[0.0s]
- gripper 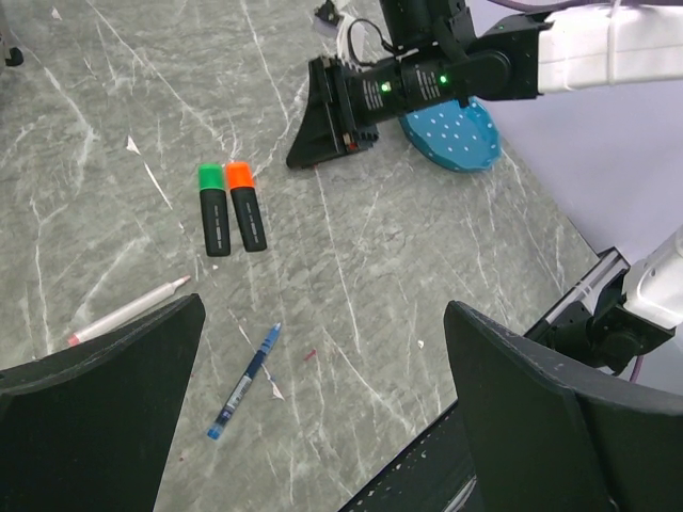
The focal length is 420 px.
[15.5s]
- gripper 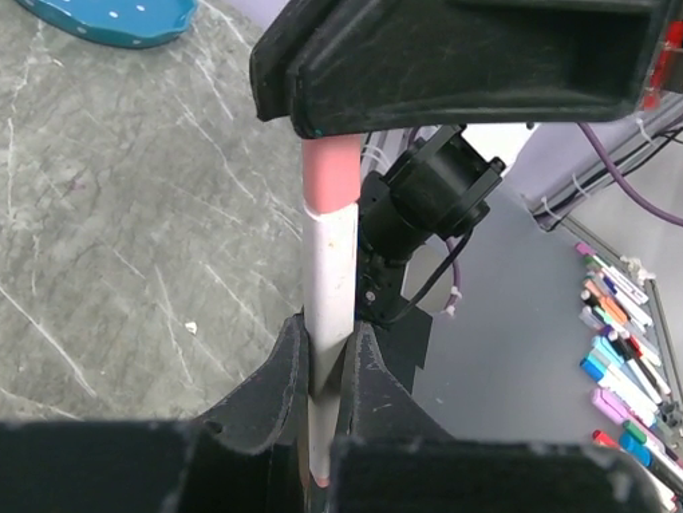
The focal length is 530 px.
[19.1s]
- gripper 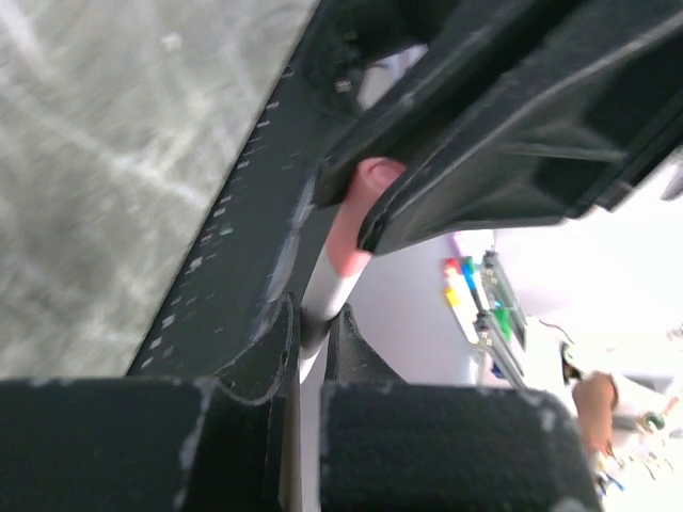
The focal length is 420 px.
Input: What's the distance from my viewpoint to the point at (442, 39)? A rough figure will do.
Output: Roughly 9 cm.
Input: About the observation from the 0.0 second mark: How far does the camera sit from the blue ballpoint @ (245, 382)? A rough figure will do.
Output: Roughly 38 cm.
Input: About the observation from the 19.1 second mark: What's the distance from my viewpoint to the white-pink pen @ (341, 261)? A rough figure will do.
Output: Roughly 11 cm.
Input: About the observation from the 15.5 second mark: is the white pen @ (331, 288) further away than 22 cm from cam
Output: No.
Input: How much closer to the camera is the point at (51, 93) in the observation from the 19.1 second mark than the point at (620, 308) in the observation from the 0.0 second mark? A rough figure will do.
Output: 25 cm.
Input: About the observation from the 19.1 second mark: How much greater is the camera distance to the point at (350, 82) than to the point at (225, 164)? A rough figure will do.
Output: Roughly 12 cm.
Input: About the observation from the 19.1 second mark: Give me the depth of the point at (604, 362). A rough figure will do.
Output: Roughly 86 cm.
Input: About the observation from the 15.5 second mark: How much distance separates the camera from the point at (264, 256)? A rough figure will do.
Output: Roughly 46 cm.
